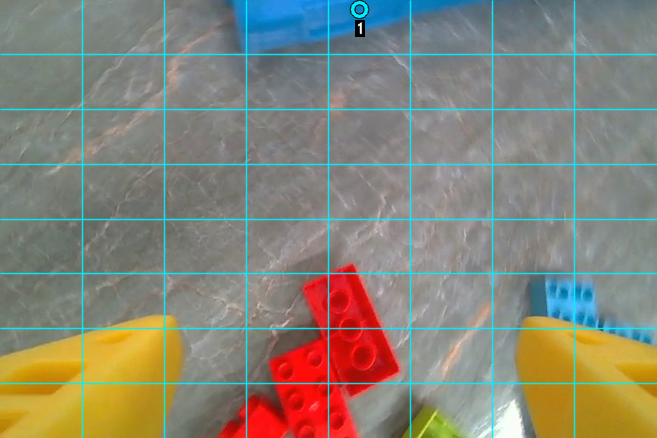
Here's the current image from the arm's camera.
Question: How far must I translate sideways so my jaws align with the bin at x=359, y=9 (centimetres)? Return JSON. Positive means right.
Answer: {"right_cm": 0.6}

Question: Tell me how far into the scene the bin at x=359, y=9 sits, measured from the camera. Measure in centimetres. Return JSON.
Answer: {"value_cm": 27.3}

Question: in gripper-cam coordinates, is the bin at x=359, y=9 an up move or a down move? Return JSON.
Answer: {"value": "up"}

